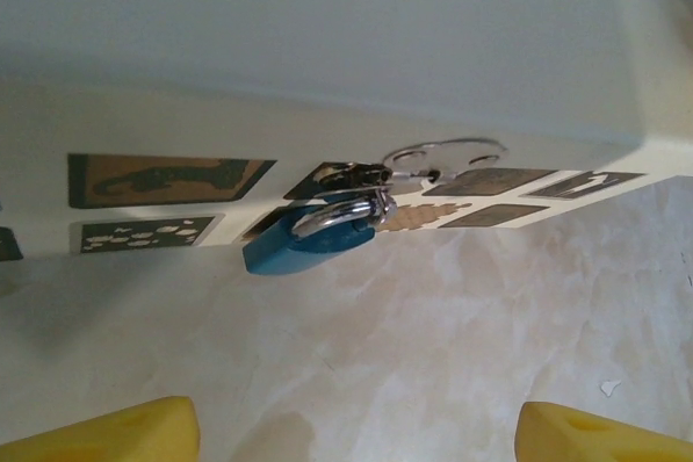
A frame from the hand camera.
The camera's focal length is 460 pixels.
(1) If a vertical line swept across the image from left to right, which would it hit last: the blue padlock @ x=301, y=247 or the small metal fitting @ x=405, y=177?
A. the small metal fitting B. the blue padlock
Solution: A. the small metal fitting
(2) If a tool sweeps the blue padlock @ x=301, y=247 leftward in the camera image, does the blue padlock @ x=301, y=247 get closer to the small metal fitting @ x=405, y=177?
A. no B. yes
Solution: A. no
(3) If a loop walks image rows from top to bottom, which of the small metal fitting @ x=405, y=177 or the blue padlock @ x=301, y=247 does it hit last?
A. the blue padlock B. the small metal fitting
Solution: A. the blue padlock
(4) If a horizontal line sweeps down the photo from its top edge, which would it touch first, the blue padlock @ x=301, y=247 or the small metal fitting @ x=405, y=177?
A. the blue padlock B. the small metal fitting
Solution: B. the small metal fitting
